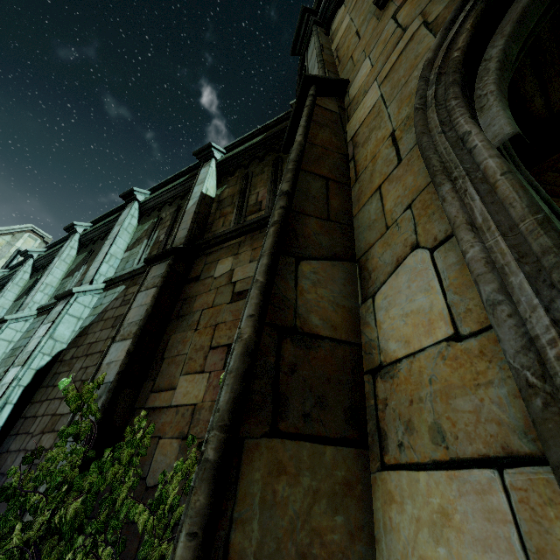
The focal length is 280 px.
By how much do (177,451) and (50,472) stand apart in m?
1.46

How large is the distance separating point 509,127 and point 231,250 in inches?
203

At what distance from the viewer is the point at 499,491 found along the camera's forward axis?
806mm

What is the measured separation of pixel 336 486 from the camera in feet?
3.88

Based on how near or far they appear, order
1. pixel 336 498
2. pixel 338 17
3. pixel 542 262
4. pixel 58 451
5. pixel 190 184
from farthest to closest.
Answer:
1. pixel 190 184
2. pixel 338 17
3. pixel 58 451
4. pixel 336 498
5. pixel 542 262

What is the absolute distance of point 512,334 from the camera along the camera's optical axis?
0.82 metres

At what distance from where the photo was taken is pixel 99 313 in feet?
23.9

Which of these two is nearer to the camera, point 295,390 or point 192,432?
point 295,390

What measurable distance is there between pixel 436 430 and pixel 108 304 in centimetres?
821

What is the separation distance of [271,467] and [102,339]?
6.59 metres

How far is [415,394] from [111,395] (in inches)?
173

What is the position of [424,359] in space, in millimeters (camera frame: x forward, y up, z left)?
(1193, -337, -617)

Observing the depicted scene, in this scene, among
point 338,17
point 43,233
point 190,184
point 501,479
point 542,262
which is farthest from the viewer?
point 43,233

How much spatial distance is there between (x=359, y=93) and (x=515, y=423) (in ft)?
12.2

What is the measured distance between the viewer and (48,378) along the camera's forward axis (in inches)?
252

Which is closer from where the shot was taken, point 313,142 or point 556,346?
point 556,346

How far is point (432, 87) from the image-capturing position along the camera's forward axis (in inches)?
70.4

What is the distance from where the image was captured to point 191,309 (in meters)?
5.45

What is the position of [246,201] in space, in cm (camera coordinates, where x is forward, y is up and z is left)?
(713, 199, 86)

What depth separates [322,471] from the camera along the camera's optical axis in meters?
1.20

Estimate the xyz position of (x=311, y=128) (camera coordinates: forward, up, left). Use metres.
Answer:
(3.05, 1.65, -0.35)

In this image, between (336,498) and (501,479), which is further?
(336,498)

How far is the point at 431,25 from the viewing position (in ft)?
7.48
